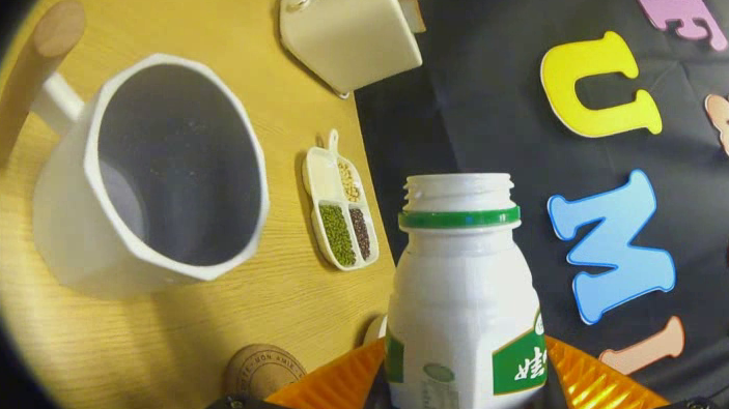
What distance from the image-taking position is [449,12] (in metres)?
0.756

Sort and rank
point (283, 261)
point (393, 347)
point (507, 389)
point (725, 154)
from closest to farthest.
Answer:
point (507, 389)
point (393, 347)
point (283, 261)
point (725, 154)

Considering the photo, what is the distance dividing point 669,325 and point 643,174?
0.477 metres

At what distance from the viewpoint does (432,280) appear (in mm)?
95

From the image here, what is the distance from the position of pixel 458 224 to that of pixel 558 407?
0.074 meters

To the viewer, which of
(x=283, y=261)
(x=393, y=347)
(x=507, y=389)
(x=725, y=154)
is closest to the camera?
(x=507, y=389)

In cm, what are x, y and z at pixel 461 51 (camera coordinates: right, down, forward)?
(21.5, -44.1, 74.1)

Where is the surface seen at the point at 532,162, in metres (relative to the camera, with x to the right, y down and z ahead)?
(0.368, -0.112, 0.682)

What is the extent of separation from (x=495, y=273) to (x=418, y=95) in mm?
749

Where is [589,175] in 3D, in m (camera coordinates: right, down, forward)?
(0.501, -0.079, 0.642)

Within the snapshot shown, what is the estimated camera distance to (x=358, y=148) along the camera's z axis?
2.122ft

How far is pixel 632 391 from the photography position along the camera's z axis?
2.60 inches

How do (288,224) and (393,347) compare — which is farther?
(288,224)

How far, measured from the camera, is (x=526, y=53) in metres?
0.697

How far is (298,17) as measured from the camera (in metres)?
0.397

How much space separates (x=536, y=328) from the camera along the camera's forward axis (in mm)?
91

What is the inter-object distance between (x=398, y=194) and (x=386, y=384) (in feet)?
2.180

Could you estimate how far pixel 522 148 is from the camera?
2.264 ft

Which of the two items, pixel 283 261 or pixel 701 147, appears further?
pixel 701 147

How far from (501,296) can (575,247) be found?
70.3 centimetres

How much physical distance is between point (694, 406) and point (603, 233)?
738mm

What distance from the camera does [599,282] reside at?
2.041 feet
